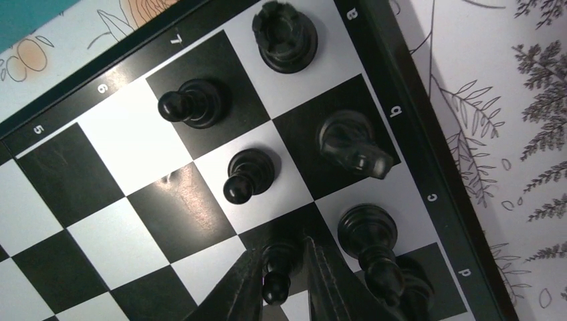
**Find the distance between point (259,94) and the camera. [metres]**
0.093 metres

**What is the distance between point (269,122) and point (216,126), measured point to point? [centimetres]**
1.8 centimetres

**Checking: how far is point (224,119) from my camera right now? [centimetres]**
9.6 centimetres

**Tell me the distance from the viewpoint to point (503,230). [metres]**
0.113 metres

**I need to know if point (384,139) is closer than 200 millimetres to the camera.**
yes

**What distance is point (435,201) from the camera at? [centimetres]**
9.6 centimetres

